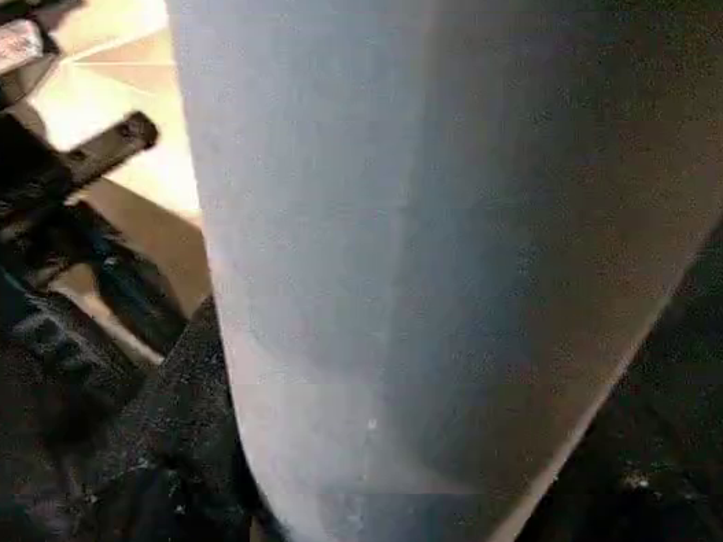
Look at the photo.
Prompt: Does the pale leg shaft located at (x=442, y=227) appear closer to the camera than point (x=39, y=323) in this picture?
Response: yes

Prompt: For point (x=283, y=497) and point (x=224, y=25), which is farther from the camera?
Response: Point (x=283, y=497) is farther.

Prompt: Taking depth into account, what's the distance between point (x=704, y=430) and the pale leg shaft located at (x=442, y=227)?
Response: Straight line: 8.1 inches.

Prompt: the camera and point (x=439, y=302) less than 1.1 inches apart?
Response: no

Prompt: Report the depth value at point (x=416, y=242).
Response: About 1.7 inches.

Prompt: Give the depth of point (x=674, y=165) relative to the camera.
Response: Depth: 1.6 inches.

